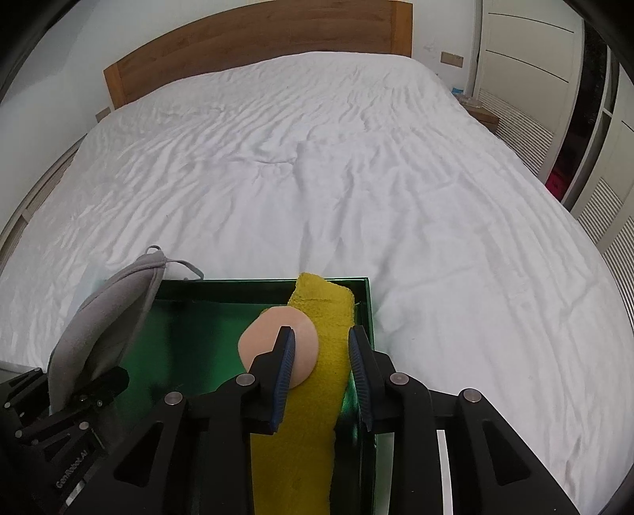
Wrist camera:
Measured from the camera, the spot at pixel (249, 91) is 24.5 inches away.
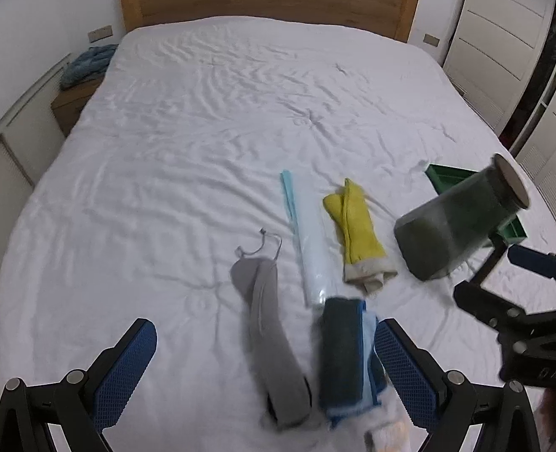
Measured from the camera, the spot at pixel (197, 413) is 8.7 inches away.
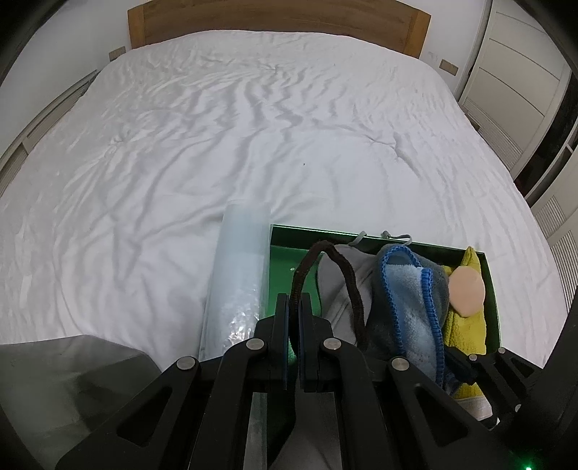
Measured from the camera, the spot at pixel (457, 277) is 6.9 inches away.
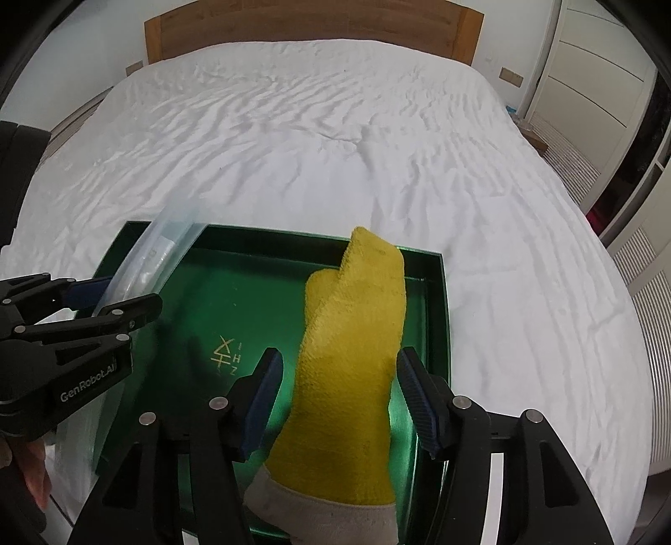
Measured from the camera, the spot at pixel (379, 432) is 3.6 inches away.
